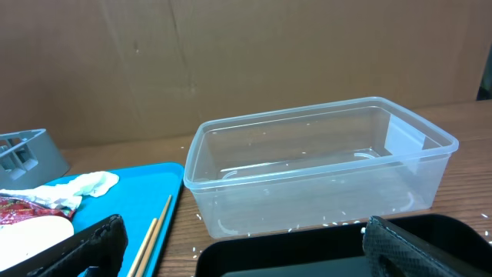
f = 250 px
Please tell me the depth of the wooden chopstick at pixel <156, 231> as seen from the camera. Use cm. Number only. 34.4
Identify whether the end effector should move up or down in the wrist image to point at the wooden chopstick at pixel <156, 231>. down
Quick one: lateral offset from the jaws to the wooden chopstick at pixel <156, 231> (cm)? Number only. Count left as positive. +12.2
